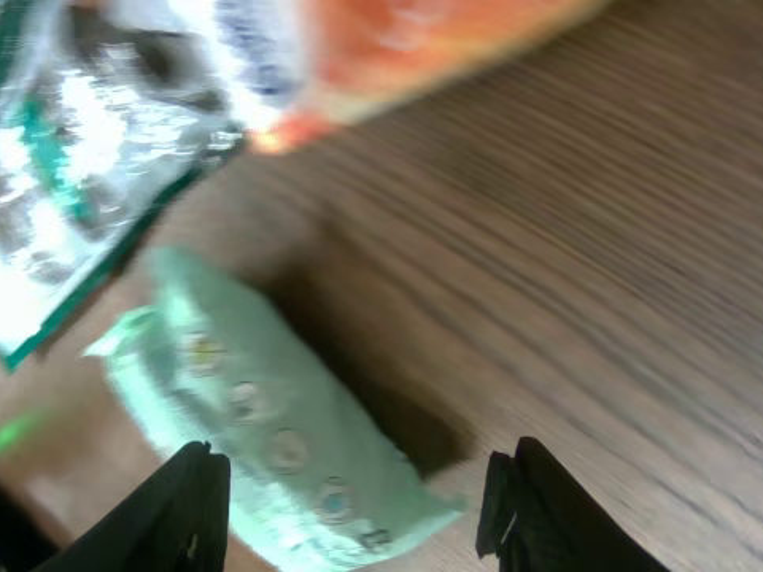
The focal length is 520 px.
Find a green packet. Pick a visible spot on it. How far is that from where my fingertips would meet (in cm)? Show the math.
Where the fingertips would meet: pixel (323, 473), depth ≈ 9.5 cm
Green packet: pixel (30, 239), depth ≈ 19.7 cm
Forward = object depth − fingertip depth = 19.7 − 9.5 = 10.2 cm
Right of the fingertips ≈ -11.2 cm
Down from the fingertips ≈ -5.2 cm
Straight-line distance = √(forward² + right² + down²) = √(10.2² + (-11.2)² + (-5.2)²) = 16.0 cm
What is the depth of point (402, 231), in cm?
13.9
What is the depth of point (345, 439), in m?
0.146
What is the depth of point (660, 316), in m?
0.117
